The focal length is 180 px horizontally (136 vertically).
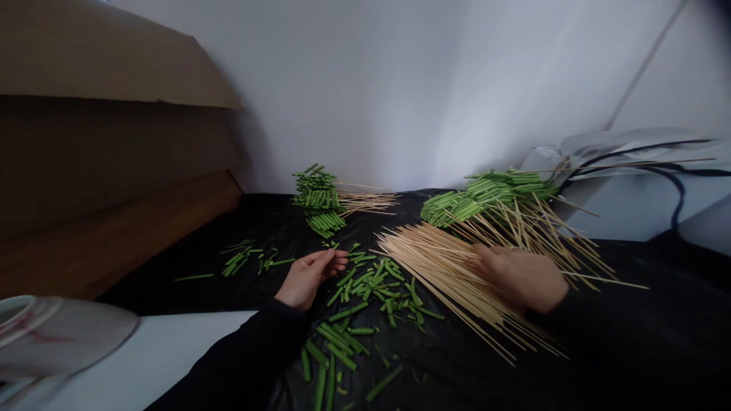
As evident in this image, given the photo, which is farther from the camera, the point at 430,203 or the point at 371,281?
the point at 430,203

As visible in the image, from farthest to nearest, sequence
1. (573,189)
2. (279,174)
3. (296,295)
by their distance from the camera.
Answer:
(279,174), (573,189), (296,295)

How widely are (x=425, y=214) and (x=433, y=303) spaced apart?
27.4cm

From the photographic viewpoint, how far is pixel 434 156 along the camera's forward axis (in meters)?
0.563

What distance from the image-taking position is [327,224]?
455 mm

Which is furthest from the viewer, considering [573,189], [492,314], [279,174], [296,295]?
[279,174]

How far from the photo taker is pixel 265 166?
0.552m

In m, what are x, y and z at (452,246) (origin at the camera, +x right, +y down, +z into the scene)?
(0.176, 0.112, 0.389)

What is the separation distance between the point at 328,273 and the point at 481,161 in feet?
2.000

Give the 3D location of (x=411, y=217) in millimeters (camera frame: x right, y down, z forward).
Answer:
(113, 35, 510)

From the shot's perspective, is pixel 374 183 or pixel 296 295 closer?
pixel 296 295

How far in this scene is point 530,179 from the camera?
1.303 ft

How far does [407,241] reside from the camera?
41.6 cm

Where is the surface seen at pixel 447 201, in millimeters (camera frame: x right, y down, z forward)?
(185, -21, 438)

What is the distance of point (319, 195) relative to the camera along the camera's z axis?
43.8 centimetres

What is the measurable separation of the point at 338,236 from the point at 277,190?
1.109 ft

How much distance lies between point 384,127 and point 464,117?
21.8 centimetres

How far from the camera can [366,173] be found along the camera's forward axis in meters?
0.599

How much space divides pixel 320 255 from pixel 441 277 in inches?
8.80

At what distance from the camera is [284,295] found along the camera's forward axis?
0.235 meters

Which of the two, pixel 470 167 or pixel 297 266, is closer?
pixel 297 266

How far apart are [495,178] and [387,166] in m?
0.304

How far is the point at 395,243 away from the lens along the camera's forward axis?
16.31 inches
